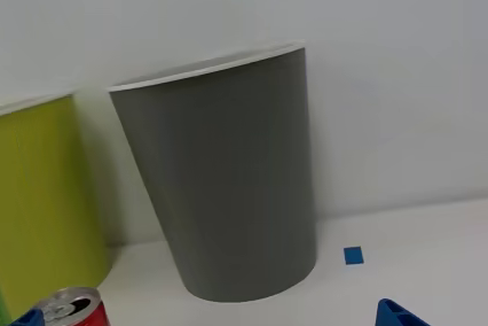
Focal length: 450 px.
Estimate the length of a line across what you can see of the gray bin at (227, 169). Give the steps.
Real size ≈ 16.0 cm
Edge pixels: (151, 198), (309, 162)
Size in pixels = √((309 − 151)² + (198 − 162)²) = 162 px
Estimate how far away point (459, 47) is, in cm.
50.6
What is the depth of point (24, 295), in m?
0.492
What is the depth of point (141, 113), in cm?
39.0
